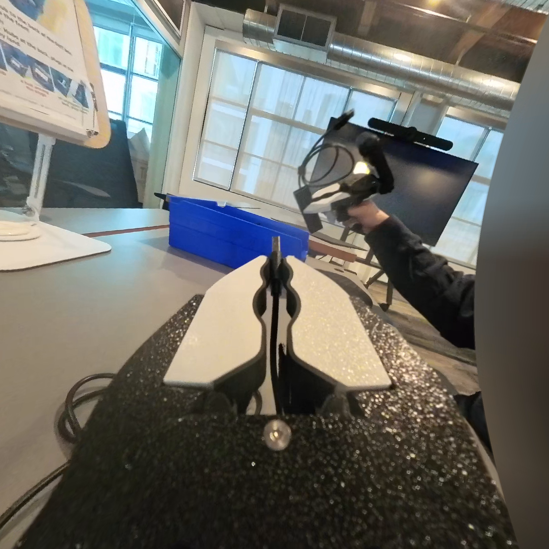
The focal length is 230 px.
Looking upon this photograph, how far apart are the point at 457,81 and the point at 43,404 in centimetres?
427.5

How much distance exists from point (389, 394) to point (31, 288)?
332 millimetres

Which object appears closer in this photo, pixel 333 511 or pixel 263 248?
pixel 333 511

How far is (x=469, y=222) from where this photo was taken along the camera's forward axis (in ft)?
12.596

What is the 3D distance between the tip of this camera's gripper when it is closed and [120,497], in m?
0.117

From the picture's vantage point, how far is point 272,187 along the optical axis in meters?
4.154

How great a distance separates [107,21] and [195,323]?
5805 millimetres

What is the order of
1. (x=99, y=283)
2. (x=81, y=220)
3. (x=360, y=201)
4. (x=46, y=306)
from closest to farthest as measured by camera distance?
1. (x=46, y=306)
2. (x=99, y=283)
3. (x=360, y=201)
4. (x=81, y=220)

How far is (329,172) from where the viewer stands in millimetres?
2536

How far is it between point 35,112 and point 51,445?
0.384 metres

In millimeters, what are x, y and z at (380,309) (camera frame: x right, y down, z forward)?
(242, 81, 527)

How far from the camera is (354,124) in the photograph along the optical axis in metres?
2.518

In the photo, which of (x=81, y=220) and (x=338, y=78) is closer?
(x=81, y=220)

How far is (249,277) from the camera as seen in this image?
0.350 ft

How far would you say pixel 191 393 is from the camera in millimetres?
61

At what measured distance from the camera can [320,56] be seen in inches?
114.50

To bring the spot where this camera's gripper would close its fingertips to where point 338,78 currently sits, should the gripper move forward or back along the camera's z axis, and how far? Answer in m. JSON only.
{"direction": "forward", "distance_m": 3.368}

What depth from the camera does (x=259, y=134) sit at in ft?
13.000

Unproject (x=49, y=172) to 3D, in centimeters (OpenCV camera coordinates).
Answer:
(-88.1, -39.9, 90.3)

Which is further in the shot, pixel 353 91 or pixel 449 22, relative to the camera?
pixel 353 91

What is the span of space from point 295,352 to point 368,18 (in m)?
4.217

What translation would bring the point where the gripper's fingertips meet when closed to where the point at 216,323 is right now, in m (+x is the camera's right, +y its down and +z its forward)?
(-0.021, 0.027, -0.062)

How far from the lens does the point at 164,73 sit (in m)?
3.550

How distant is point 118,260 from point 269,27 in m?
4.000

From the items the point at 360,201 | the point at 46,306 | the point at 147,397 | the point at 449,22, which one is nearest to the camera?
the point at 147,397

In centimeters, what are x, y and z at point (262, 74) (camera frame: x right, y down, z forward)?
(-18.8, -323.4, 373.0)

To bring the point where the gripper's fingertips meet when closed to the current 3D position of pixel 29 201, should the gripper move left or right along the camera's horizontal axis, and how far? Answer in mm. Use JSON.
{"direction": "left", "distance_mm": 399}
